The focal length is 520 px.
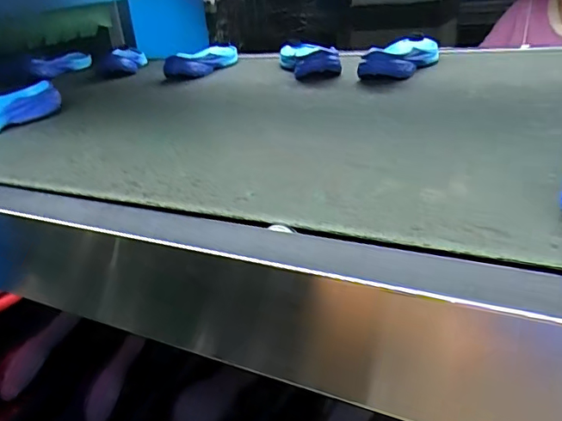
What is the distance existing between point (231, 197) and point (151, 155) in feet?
0.53

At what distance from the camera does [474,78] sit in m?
0.72

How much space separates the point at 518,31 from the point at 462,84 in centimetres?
75.5

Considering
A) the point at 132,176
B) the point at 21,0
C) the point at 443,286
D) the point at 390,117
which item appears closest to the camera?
the point at 443,286

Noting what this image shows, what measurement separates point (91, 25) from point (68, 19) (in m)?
0.07

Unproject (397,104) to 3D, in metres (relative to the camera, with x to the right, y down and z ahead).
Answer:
(0.141, -0.130, 0.639)

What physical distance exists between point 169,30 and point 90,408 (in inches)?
38.99

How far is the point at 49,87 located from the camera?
78.9 centimetres

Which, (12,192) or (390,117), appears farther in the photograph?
(390,117)

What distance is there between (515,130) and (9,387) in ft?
2.73

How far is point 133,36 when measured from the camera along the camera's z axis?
1.30m

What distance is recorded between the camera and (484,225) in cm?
34.9

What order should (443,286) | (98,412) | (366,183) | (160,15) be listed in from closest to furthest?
(443,286), (366,183), (98,412), (160,15)

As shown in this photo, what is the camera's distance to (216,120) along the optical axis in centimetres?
66.0

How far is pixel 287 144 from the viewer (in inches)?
21.48

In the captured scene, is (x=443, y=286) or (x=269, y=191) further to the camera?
(x=269, y=191)

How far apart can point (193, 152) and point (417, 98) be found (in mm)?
294

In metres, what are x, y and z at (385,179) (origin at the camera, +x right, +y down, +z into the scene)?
(0.087, -0.026, 0.437)

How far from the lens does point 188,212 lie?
0.42 m

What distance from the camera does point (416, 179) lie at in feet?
1.41

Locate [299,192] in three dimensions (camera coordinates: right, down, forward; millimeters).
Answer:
(15, -14, 424)

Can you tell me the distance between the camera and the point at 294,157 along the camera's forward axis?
50.8 centimetres
